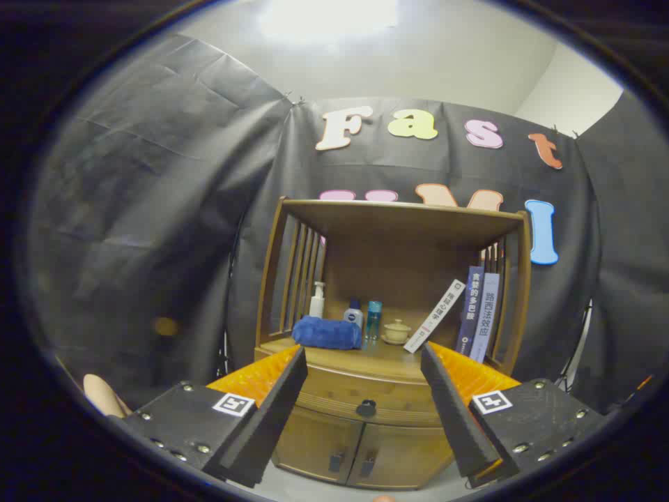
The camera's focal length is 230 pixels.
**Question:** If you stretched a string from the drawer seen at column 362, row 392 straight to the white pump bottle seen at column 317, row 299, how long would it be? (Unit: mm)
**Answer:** I get 381 mm.

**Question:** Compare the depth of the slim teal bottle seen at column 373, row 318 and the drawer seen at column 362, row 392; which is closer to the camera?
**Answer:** The drawer is nearer the lens.

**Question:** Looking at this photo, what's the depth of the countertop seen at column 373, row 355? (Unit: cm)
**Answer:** Depth: 48.3 cm.

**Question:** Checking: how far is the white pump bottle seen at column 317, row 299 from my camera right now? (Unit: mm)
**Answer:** Depth: 692 mm.

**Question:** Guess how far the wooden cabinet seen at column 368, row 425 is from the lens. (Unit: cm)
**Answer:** The depth is 31.3 cm.

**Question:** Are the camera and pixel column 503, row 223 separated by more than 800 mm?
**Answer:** No

